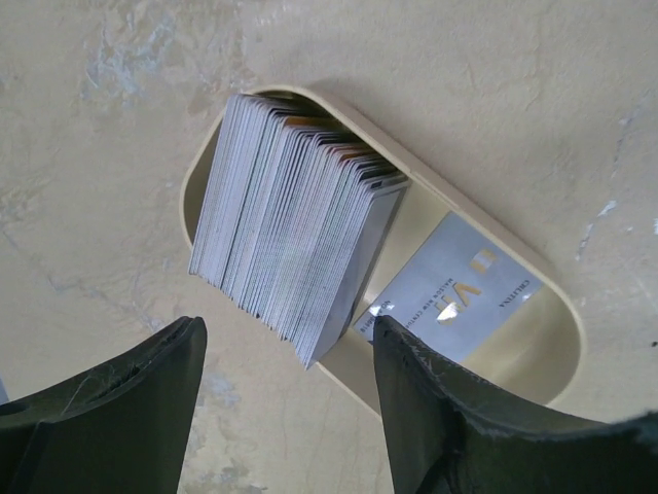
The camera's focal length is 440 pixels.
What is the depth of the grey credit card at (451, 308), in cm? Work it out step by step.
True size ~ 5.4 cm
Edge pixels: (404, 268), (486, 338)
Size in the image = sqrt((486 - 404)**2 + (338 - 268)**2) = 108 px
Depth = focal length * true size / size in the image = 440 * 5.4 / 108 = 22.0 cm
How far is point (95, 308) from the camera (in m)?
0.32
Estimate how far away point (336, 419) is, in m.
0.27
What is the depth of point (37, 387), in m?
0.37
